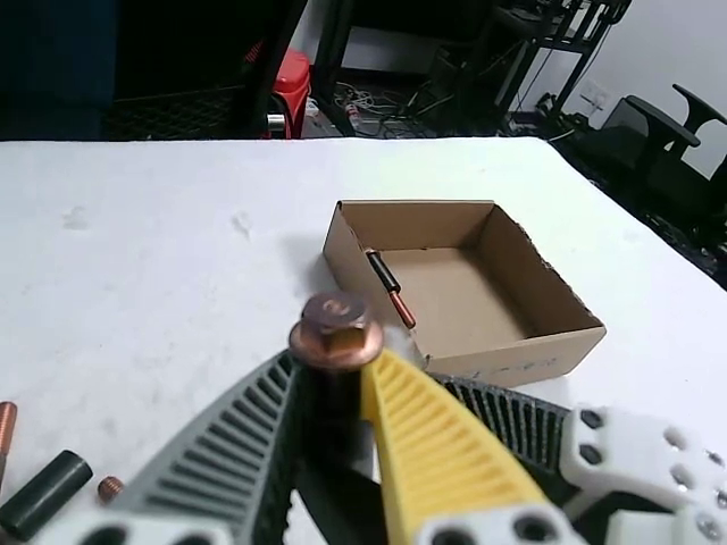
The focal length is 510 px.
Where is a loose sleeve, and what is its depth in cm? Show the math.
Position in the image: (47, 493)
Edge pixels: (31, 480), (57, 510)
Apparent size = sqrt((57 - 31)^2 + (510 - 480)^2) = 40 px
Actual size ≈ 1.5 cm
Depth = focal length * actual size / apparent size = 510 * 1.5 / 40 = 19.1 cm
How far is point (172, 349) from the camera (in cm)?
25.9
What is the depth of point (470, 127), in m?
1.830
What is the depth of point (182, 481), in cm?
8.2
